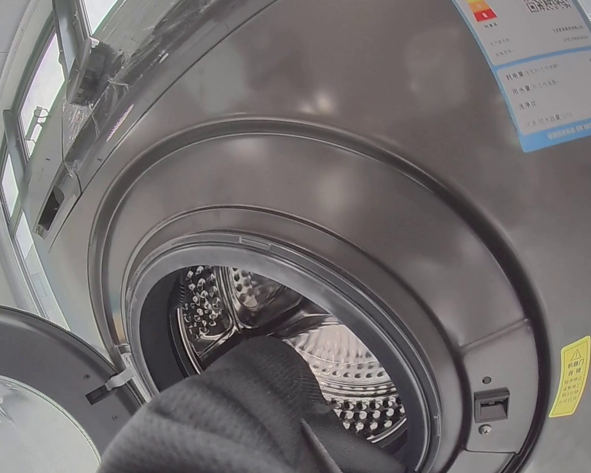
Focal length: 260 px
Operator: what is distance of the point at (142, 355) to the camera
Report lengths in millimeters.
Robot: Approx. 251 mm.
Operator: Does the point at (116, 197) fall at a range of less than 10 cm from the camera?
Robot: No.
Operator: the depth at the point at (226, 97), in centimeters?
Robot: Approx. 13.1 cm.
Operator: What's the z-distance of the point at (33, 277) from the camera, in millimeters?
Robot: Approx. 1925 mm.
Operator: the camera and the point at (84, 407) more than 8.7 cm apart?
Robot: Yes.
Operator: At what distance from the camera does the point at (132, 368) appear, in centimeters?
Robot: Approx. 27.5 cm.
